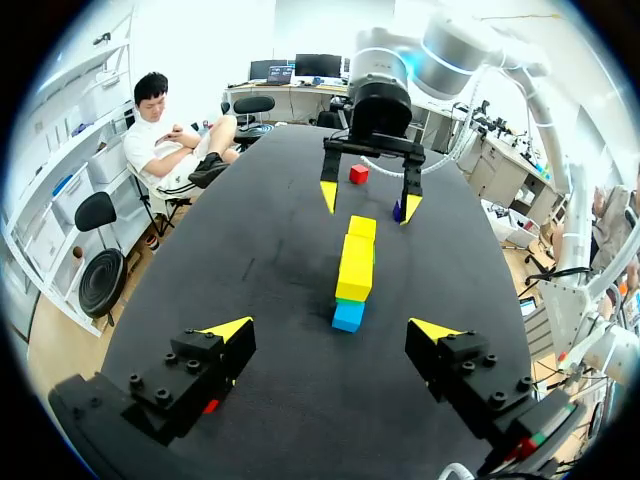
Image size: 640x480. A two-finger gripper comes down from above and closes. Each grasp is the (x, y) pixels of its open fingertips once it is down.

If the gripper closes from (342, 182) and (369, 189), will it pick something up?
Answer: No

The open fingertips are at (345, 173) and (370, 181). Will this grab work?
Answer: Yes

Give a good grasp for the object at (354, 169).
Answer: [[345, 174], [370, 180]]

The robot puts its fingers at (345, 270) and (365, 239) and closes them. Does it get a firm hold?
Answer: No

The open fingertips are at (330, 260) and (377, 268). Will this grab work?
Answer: Yes

